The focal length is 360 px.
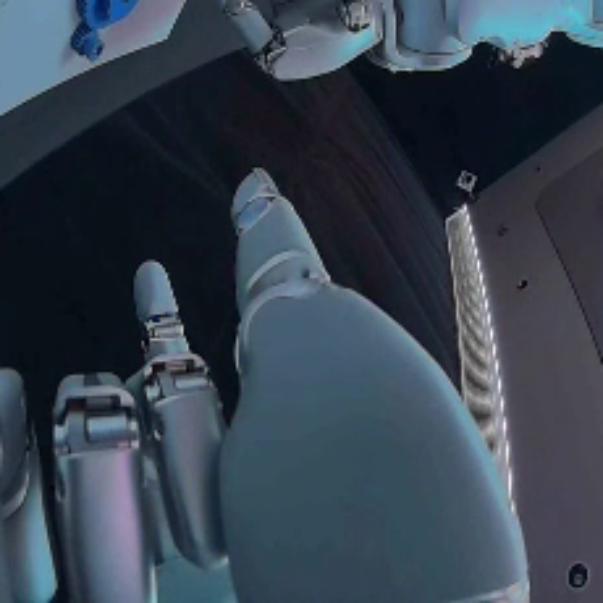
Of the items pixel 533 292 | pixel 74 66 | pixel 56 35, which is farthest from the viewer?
pixel 533 292

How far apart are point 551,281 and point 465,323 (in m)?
0.63

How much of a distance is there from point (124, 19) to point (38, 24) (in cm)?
11.0

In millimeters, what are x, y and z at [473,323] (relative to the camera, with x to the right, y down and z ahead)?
(1173, 105, 2289)

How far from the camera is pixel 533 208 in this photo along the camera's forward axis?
2432mm

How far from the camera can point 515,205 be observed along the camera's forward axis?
258.1 centimetres

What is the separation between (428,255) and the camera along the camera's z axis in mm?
2296

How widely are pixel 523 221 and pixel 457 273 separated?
2.025 ft

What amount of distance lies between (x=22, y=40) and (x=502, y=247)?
283.8 cm

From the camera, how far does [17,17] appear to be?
0.14 meters

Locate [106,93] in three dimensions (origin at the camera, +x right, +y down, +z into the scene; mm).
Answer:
(-220, -201, 349)

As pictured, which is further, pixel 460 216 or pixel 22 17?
pixel 460 216

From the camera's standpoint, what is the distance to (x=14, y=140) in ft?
0.78

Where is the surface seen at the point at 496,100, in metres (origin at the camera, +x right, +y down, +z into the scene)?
(1.608, -1.309, 2.536)

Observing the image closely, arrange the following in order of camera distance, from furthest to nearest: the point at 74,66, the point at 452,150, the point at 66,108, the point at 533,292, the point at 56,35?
the point at 452,150, the point at 533,292, the point at 66,108, the point at 74,66, the point at 56,35

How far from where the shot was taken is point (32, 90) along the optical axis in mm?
204

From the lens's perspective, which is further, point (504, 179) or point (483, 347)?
point (504, 179)

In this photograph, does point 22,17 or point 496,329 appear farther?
point 496,329

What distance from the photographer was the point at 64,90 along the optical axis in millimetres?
273

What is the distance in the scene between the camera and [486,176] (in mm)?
2855

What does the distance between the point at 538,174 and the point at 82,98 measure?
325.2 centimetres

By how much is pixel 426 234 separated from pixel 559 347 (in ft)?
3.47

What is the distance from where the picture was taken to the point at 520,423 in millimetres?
1676
